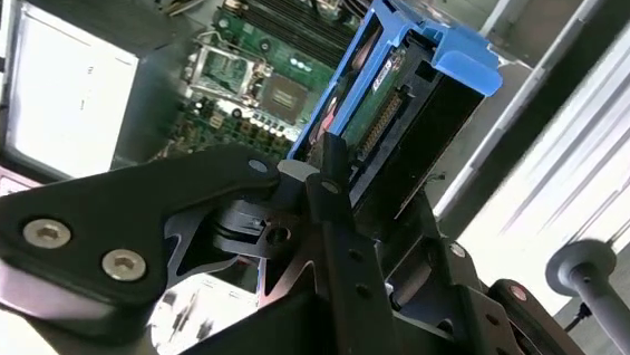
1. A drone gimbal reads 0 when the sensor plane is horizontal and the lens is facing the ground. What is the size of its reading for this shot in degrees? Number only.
26
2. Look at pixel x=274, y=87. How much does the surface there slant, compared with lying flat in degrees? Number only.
1
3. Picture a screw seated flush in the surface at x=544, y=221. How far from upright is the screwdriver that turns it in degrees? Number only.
0
